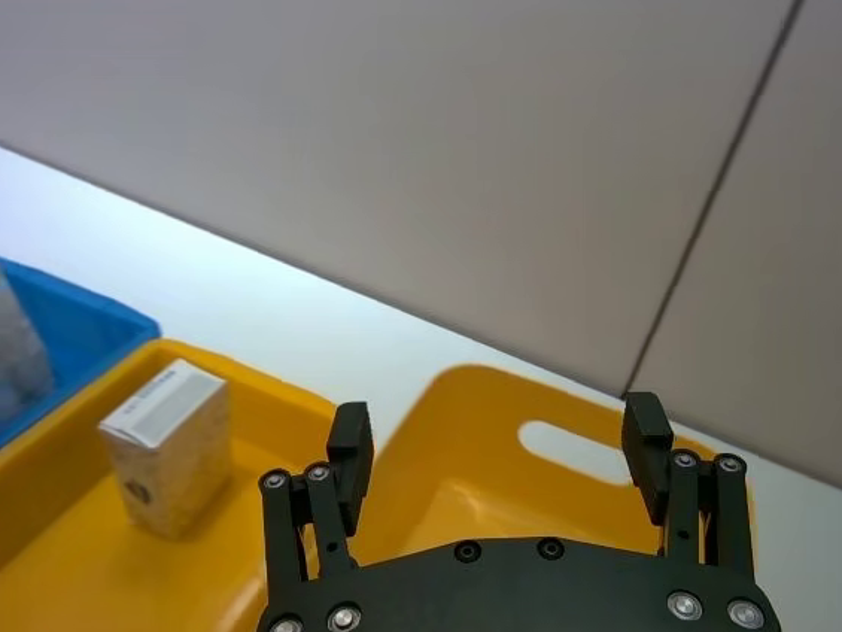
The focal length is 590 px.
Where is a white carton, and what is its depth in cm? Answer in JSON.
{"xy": [169, 433], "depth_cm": 31.4}
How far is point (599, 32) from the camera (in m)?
0.381
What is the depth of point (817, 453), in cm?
48.4
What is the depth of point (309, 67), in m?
0.487
